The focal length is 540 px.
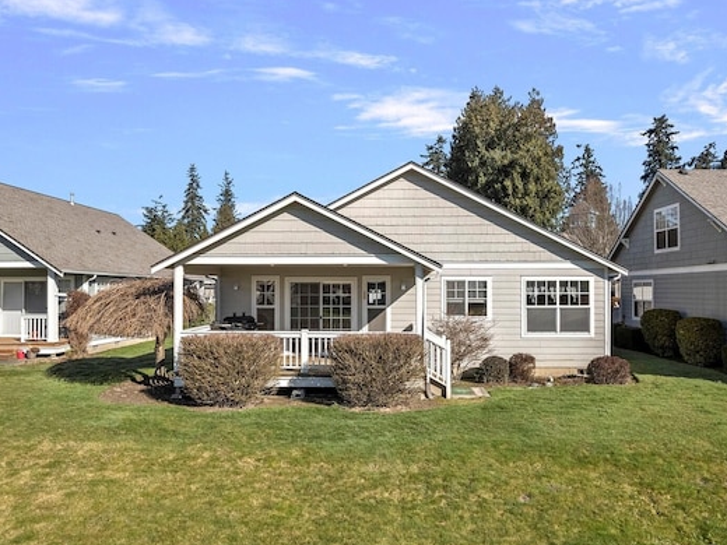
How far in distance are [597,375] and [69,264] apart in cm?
1712

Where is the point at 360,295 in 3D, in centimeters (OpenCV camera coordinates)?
(-9, 62, 1462)

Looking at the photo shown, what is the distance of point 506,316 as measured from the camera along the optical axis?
47.7 feet

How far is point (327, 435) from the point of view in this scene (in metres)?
8.46

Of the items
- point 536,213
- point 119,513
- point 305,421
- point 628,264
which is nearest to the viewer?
point 119,513

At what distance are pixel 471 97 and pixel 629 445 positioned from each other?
117 feet

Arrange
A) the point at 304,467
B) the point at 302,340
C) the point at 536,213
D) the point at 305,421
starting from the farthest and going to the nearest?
the point at 536,213, the point at 302,340, the point at 305,421, the point at 304,467

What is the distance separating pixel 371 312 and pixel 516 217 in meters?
4.66

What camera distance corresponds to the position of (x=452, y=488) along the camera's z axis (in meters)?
6.41

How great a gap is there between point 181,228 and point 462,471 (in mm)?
35222

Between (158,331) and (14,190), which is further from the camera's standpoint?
(14,190)

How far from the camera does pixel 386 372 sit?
33.2ft

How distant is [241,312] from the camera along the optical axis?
14844 millimetres

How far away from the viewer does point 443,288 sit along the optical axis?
48.3ft

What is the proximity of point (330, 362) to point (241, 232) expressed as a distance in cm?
340

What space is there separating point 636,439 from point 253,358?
6654 millimetres

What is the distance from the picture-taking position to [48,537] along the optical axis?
5.40 meters

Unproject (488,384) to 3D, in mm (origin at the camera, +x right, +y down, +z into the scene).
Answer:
(3034, 2727, 13010)

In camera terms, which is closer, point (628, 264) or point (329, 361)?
point (329, 361)

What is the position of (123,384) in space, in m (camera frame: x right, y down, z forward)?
(-5.52, 2.60, 12.62)

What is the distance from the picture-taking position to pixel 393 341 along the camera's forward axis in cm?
1017

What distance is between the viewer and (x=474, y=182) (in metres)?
36.1

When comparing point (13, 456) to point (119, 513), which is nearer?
point (119, 513)
